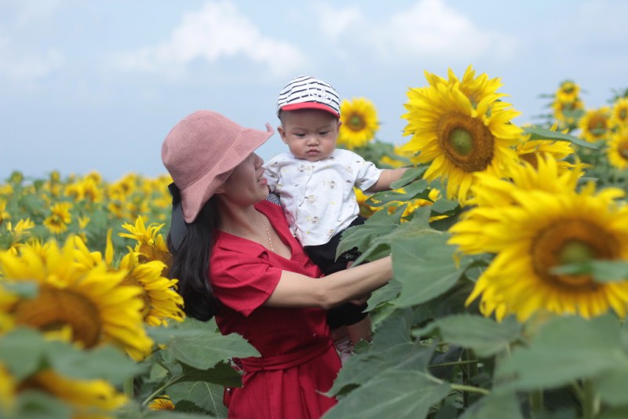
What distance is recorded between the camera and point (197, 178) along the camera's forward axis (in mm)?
2277

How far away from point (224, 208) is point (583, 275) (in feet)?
4.87

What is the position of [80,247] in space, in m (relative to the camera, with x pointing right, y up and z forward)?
(-0.53, -0.09, 1.62)

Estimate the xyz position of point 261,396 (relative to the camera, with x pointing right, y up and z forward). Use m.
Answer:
(-0.17, -0.63, 2.41)

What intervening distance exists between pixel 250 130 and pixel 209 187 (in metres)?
0.28

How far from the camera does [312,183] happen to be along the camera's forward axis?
2.83m

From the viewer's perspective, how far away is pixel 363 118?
23.8 feet

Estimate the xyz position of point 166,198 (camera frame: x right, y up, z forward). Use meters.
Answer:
(-2.17, 0.17, 10.59)

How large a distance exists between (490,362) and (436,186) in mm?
593

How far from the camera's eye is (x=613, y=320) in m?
1.01

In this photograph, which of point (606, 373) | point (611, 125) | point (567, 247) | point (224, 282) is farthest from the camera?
point (611, 125)

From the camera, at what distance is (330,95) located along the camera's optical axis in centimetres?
280

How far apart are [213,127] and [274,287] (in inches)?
21.6

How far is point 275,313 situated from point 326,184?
687mm

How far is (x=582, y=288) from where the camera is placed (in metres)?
1.09

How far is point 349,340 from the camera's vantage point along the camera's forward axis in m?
2.90

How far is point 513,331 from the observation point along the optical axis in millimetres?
1146

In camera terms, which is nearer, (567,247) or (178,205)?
(567,247)

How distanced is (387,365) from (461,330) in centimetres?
52

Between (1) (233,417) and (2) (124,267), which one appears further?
(1) (233,417)

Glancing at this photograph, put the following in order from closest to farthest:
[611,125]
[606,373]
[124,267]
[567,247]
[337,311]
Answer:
1. [606,373]
2. [567,247]
3. [124,267]
4. [337,311]
5. [611,125]

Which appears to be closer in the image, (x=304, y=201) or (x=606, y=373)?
(x=606, y=373)

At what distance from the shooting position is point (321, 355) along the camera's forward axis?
8.26 ft
